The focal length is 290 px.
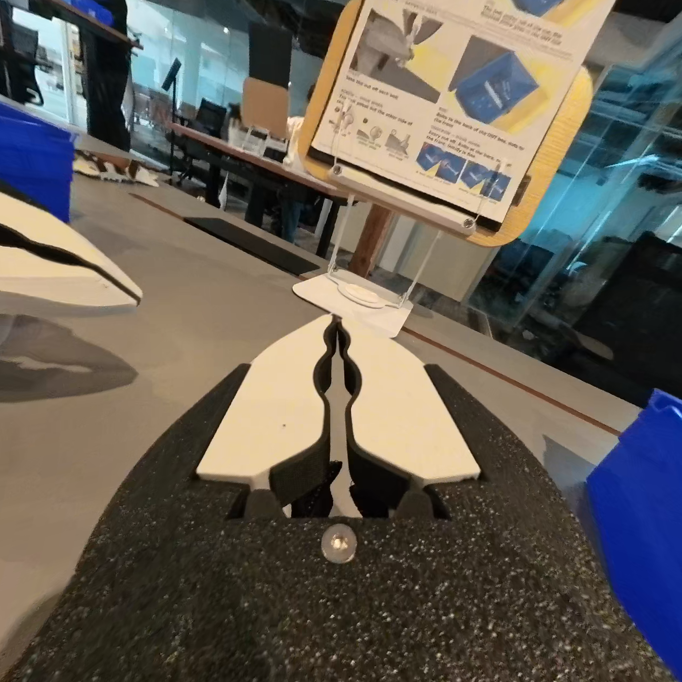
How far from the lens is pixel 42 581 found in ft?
0.36

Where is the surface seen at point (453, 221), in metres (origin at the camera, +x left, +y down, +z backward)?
(-0.150, -0.158, -0.390)

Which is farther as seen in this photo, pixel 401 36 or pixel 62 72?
pixel 62 72

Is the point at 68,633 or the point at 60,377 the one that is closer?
the point at 68,633

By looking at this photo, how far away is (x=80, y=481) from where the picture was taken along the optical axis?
0.14m

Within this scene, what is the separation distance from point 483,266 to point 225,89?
413.5 centimetres

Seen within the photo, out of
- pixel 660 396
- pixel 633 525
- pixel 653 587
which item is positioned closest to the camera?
pixel 653 587

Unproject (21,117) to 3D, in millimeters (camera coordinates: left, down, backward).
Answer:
(358, -251, -327)

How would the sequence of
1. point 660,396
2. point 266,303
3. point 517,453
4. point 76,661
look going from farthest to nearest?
point 266,303 → point 660,396 → point 517,453 → point 76,661

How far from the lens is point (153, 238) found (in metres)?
0.42

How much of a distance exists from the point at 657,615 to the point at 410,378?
20.5 centimetres

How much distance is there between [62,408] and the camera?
16.7cm

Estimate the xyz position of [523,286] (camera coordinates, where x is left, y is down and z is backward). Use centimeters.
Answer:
(-229.0, -68.9, -370.5)

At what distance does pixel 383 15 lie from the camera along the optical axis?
0.38 metres

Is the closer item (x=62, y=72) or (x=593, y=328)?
(x=593, y=328)

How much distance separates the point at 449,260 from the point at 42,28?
657.6 cm

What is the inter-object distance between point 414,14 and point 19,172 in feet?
1.61

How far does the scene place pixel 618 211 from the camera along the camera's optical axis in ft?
11.42

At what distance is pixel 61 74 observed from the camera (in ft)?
14.76

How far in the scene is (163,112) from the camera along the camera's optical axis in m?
4.40

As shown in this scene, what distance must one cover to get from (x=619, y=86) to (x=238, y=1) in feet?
14.47

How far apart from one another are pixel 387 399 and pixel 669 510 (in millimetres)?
224

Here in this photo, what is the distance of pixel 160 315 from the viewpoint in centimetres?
27.3
